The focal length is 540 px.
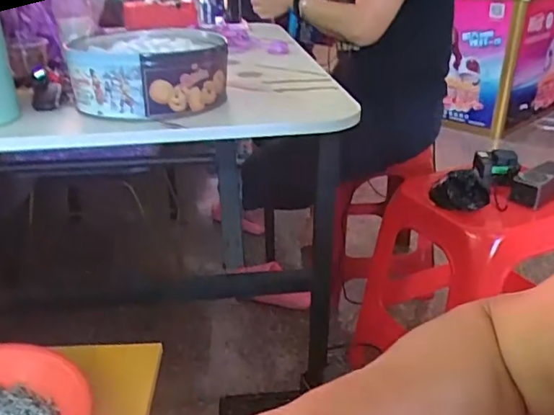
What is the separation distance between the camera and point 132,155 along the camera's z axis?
0.741 meters

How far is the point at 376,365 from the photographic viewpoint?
0.968 ft

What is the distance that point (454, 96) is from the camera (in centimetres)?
258.7

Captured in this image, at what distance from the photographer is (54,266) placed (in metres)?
1.511

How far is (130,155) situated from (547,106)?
2.437m

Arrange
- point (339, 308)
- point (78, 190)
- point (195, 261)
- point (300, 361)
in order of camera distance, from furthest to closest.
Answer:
1. point (195, 261)
2. point (78, 190)
3. point (339, 308)
4. point (300, 361)

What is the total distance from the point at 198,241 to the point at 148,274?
0.246 meters

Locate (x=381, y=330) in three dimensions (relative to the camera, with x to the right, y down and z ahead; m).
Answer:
(0.227, 0.268, 1.169)

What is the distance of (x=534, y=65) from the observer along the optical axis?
2.353 meters

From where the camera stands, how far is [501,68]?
235.5cm

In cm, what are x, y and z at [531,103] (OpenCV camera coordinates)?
(118.7, -48.5, 249.4)

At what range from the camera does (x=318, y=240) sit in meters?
1.350

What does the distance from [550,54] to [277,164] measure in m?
1.936

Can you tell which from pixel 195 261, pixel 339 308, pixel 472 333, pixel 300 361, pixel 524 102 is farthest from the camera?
pixel 524 102

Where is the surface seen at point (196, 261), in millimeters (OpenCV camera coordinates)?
(-306, 207, 2035)

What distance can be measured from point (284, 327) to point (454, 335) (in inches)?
40.82

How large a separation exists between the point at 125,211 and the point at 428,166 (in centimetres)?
102.8

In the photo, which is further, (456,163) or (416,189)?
(456,163)

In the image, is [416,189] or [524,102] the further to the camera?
[524,102]

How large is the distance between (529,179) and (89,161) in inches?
28.21

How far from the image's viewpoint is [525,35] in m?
2.220

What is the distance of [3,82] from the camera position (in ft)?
1.941

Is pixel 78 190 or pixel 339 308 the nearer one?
pixel 339 308
